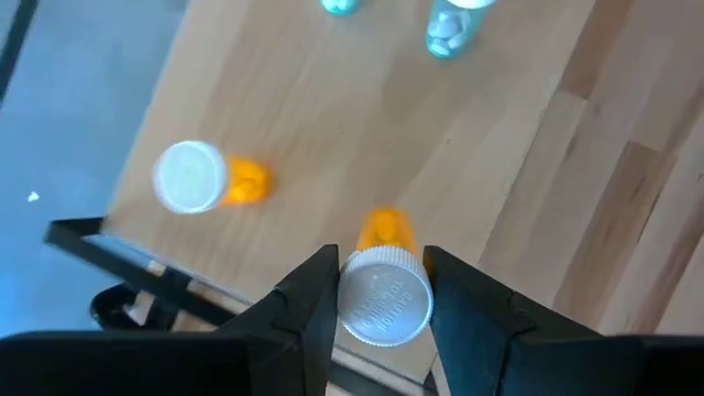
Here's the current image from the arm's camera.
1. Determine whether the spot at (671, 134) is positioned farther from the camera than the spot at (81, 162).
nope
2. Less than 2 m between the lens and the spot at (52, 128)?
yep
3. If I'm looking through this camera, how far away is the spot at (504, 68) (m)? Number only.
0.178
